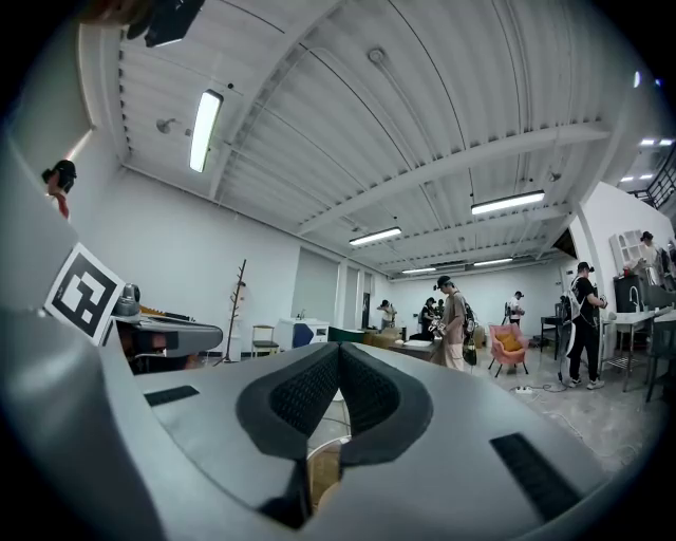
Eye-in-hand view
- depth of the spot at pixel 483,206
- 171.7 cm
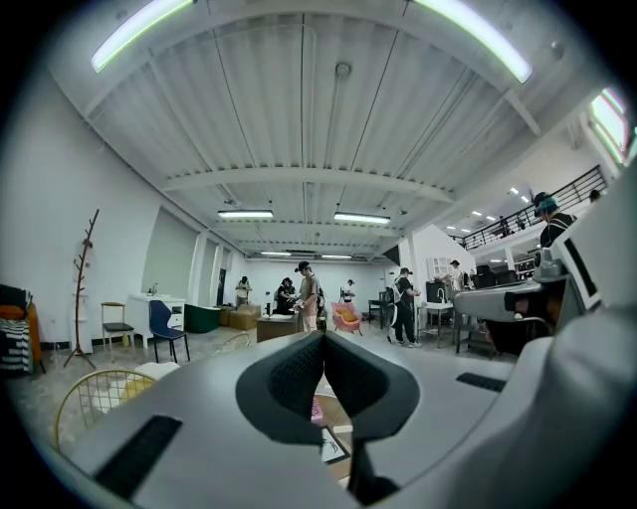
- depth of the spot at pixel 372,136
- 147.9 cm
